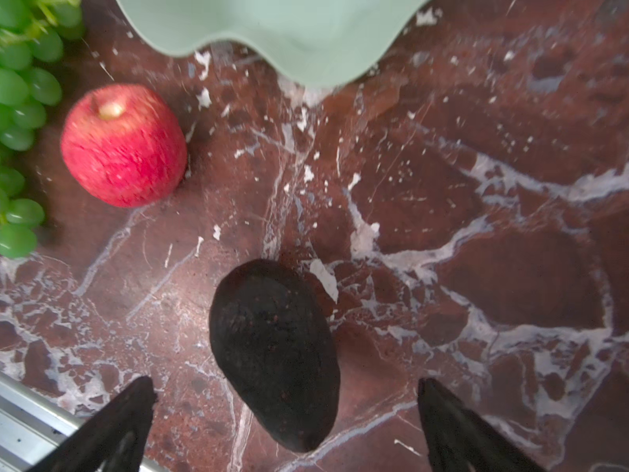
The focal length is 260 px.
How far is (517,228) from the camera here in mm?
170

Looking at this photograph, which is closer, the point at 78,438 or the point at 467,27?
the point at 78,438

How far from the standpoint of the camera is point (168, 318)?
0.164 m

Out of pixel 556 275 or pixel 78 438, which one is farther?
pixel 556 275

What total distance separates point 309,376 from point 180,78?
0.602 ft

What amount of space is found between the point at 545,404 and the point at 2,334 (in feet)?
1.152

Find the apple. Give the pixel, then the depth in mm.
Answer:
(122, 145), 113 mm

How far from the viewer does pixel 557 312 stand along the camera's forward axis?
170mm

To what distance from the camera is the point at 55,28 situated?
0.468 ft

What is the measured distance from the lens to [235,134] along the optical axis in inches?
6.53

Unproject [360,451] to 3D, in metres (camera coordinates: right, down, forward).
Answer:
(0.027, 0.123, 0.166)

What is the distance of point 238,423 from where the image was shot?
0.164m

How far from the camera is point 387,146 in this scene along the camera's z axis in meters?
0.168

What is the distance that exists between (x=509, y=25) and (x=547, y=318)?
0.522 feet

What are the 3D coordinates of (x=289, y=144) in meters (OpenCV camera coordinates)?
(-0.017, -0.053, 0.167)

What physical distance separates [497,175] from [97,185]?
0.217m

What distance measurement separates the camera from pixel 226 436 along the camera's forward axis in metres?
0.164

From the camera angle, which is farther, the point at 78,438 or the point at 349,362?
the point at 349,362
